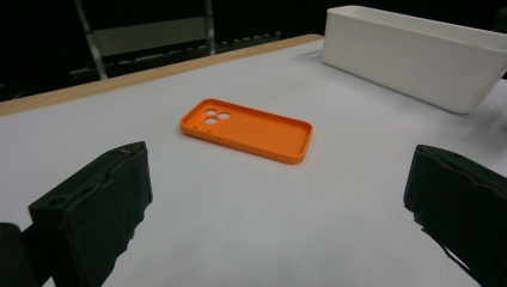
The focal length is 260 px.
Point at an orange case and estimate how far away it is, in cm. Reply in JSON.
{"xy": [272, 135], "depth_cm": 31.8}
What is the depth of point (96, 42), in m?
1.501
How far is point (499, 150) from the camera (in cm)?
31.1
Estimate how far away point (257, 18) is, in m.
2.599
